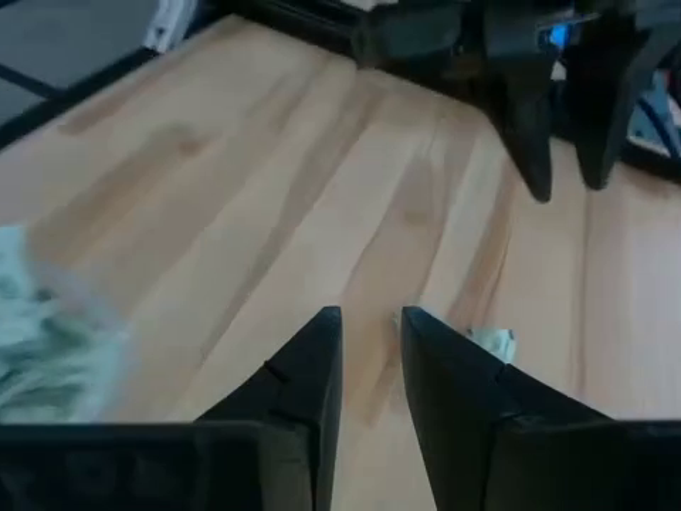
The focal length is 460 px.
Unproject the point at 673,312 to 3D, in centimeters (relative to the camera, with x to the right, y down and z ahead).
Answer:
(22.2, 3.8, 30.7)

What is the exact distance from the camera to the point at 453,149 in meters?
0.385

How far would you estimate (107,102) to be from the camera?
0.335m

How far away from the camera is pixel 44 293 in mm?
171

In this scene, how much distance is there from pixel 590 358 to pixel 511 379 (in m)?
0.238

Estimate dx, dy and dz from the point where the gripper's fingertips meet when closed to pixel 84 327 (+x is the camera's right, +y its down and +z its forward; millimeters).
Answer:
(-108, 9, 66)

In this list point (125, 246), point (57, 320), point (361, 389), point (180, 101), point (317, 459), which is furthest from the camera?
point (180, 101)

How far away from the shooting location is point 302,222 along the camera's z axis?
29.5cm

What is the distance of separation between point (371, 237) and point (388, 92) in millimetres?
191

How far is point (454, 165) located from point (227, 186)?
18.0 cm

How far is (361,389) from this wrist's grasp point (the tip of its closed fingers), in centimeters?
12.8

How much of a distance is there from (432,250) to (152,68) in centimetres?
27.2

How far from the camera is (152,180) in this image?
0.962 ft

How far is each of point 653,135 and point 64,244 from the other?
1.538ft

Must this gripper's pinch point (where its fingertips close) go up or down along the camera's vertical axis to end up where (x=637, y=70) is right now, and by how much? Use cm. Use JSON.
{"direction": "up", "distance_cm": 9.8}

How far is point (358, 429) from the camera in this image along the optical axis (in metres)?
0.215

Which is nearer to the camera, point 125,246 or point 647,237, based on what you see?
point 125,246

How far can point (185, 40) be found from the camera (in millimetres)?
416

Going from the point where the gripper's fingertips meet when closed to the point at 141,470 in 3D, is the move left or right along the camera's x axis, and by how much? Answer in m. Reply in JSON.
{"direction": "left", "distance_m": 0.025}

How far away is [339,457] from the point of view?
206 mm

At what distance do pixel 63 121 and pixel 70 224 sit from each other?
0.101 metres

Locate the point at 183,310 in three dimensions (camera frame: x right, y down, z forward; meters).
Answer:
(-0.081, 0.028, 0.238)

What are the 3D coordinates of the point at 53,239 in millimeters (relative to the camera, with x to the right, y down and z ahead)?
(-157, -9, 250)

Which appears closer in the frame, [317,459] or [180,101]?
[317,459]

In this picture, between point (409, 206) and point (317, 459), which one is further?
point (409, 206)

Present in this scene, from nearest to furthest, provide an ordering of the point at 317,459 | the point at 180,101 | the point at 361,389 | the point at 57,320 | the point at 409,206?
1. the point at 317,459
2. the point at 57,320
3. the point at 361,389
4. the point at 409,206
5. the point at 180,101

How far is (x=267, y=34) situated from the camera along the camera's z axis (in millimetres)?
454
